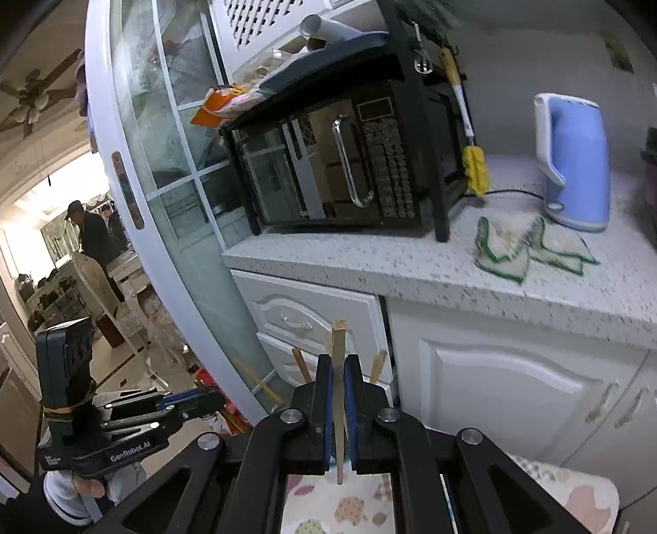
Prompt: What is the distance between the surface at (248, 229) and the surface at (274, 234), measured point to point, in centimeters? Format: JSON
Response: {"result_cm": 14.6}

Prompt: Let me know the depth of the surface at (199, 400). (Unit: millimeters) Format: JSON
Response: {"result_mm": 179}

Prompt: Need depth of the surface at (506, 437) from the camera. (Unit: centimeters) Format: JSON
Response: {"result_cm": 36.5}

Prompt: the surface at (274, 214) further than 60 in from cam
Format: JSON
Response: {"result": false}

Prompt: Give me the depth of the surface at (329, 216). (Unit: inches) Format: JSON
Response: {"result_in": 21.2}

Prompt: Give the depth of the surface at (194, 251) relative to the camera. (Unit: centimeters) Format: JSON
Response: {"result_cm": 68.1}

